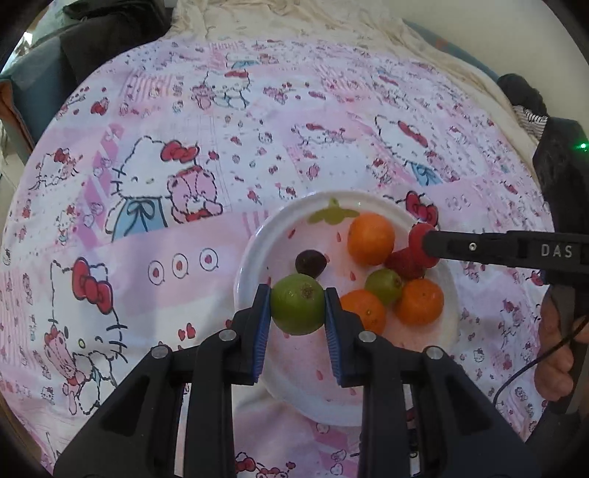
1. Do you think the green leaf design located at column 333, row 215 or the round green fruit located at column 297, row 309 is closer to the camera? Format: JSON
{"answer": "round green fruit"}
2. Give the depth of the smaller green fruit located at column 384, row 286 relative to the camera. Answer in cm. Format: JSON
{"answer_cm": 16.5}
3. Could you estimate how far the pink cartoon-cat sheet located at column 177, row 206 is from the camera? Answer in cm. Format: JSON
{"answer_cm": 16.3}
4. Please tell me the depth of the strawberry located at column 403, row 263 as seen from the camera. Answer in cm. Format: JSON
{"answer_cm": 17.0}
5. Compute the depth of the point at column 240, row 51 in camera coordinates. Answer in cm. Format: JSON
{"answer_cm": 38.3}
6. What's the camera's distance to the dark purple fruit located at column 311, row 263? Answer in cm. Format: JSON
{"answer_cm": 17.3}
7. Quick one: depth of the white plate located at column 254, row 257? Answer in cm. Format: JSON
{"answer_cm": 16.1}
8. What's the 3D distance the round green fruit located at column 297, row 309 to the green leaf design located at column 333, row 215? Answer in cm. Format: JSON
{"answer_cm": 11.7}
